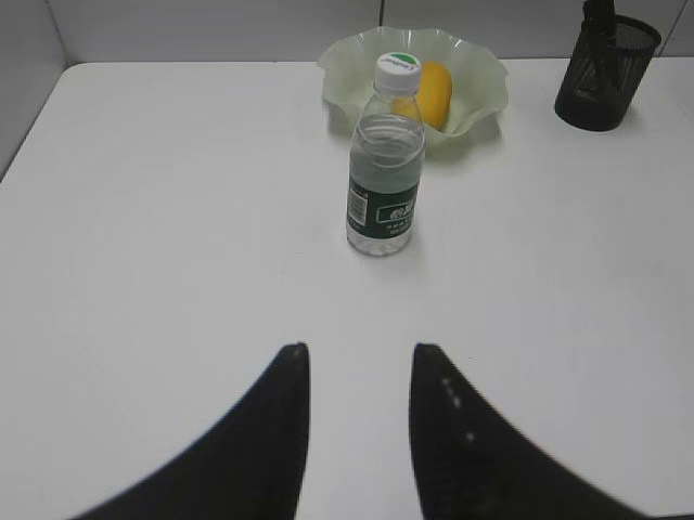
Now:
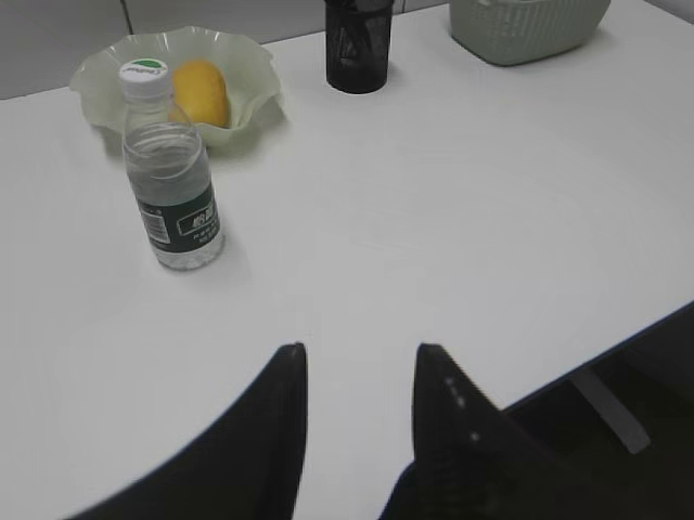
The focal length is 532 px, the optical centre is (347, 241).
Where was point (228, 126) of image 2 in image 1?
[443, 130]
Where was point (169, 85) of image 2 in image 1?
[417, 82]
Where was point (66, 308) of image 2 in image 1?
[262, 255]
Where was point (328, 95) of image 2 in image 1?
[552, 123]
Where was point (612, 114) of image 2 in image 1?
out of view
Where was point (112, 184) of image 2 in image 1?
[326, 158]
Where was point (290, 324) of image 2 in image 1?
[451, 339]
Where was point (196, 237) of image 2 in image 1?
[389, 228]
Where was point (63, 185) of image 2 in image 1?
[286, 148]
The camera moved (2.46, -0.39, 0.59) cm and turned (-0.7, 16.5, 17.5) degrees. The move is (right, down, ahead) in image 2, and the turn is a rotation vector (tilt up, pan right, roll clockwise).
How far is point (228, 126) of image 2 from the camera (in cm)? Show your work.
Match in image 1: (443, 130)
Lens distortion: small
Corrected for the turn = (443, 130) rotated by (0.7, -16.5, -17.5) degrees = (252, 123)
Parallax in x = 252 − 228 = 24 px
Pixels from centre = 252 − 347 = -95 px
Depth = (focal length × move right − pixels from centre × move ahead) ÷ parallax = (532 × 2.46 − (-95) × 0.59) ÷ 24 = (1308.72 − (-56.05)) ÷ 24 = 1364.77 ÷ 24 = 56.9 cm
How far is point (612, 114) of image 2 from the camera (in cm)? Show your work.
Match in image 1: out of view, so can't triangulate
Depth by eye ≈ 63.1 cm
